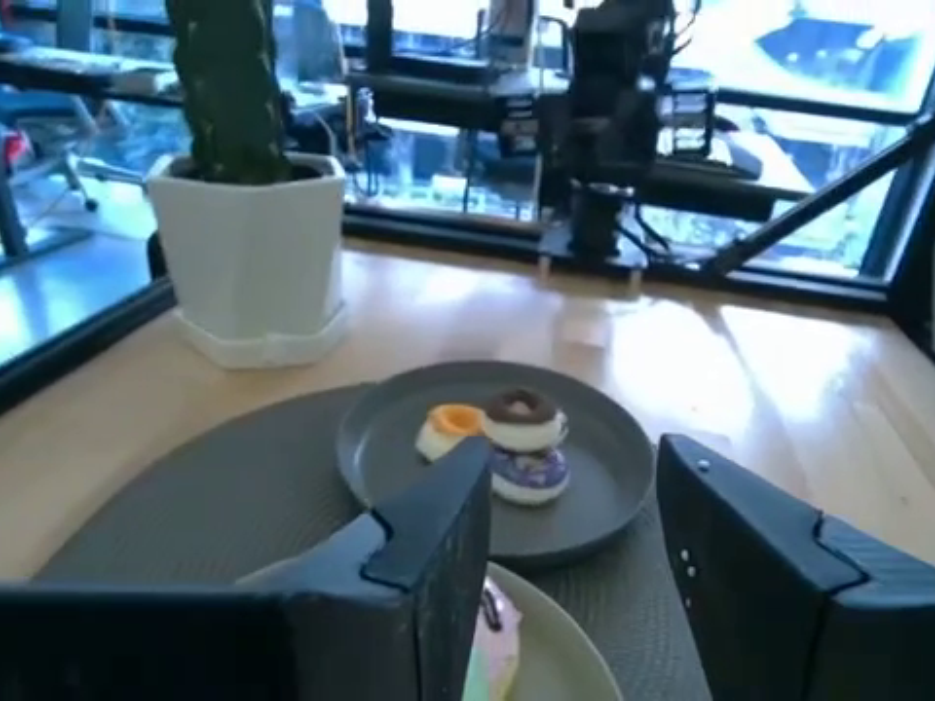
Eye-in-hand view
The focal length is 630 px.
1. How far does the small orange-iced donut @ (452, 421) sit to either side of the jaws?
a: 5.5 centimeters to the left b: 5.5 centimeters to the right
a
2. Tell me how much farther the gripper must advance to line up with the small dark donut @ (519, 407).
a: 13.3 centimeters b: 6.8 centimeters c: 25.7 centimeters
c
3. Where does the small dark donut @ (519, 407) sit, left or right, with respect to the gripper?
a: left b: right
a
4. The small orange-iced donut @ (452, 421): how far in front of the fingers, along the direction the hand points?
a: 95.4 centimeters b: 62.5 centimeters c: 41.0 centimeters d: 26.9 centimeters
d
